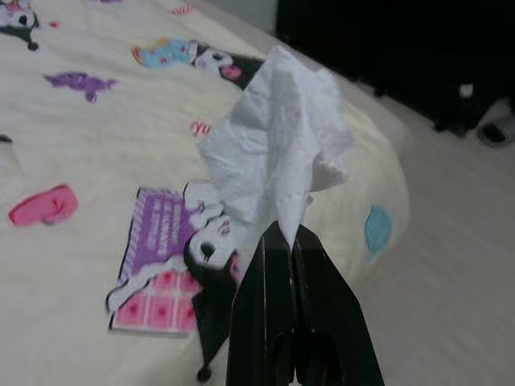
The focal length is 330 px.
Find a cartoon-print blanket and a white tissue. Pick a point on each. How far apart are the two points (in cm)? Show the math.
Cartoon-print blanket: at (105, 124), depth ≈ 53.7 cm
White tissue: at (279, 149), depth ≈ 12.9 cm
Offset in the image plane ≈ 27.9 cm
Depth offset = 53.7 − 12.9 = 40.8 cm
Distance = √(offset in the image plane² + depth offset²) = √(27.9² + 40.8²) = 49.4 cm
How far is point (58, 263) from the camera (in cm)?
36.4
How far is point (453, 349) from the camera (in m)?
0.839
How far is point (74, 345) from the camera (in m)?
0.315
